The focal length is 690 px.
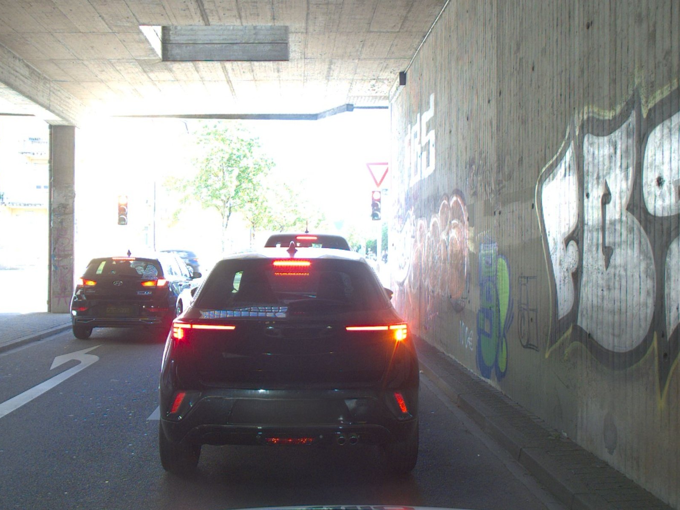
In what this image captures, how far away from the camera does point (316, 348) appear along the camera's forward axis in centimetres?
422

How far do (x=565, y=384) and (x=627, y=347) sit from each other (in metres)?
1.14

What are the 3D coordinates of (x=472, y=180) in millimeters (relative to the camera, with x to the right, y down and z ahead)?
(1659, -894, 8653)

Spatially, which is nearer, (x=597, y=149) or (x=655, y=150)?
(x=655, y=150)

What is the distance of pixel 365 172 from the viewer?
19.8 metres

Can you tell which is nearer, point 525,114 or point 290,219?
point 525,114

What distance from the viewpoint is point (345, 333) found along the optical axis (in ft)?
13.9

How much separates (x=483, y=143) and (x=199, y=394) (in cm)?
505

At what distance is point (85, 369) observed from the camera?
8.71 meters

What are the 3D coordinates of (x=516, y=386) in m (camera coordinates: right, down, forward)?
(1.78, 1.27, 6.96)

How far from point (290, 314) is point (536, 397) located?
10.1 ft

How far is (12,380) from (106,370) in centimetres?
110

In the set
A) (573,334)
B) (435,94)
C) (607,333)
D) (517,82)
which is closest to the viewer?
(607,333)

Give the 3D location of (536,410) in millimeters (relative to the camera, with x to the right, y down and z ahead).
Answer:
(1809, 1362, 6361)

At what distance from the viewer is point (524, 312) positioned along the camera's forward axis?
6.75 meters

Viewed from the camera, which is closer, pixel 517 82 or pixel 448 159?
pixel 517 82

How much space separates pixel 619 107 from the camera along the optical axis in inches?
188

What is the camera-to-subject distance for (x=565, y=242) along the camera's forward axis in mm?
5740

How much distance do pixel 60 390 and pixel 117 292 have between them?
396cm

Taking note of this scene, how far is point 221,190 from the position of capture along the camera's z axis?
178 ft

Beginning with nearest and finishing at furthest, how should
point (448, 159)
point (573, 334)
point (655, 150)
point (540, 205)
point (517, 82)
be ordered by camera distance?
point (655, 150) → point (573, 334) → point (540, 205) → point (517, 82) → point (448, 159)

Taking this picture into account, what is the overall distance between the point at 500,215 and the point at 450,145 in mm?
2627

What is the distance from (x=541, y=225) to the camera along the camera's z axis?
20.5 ft
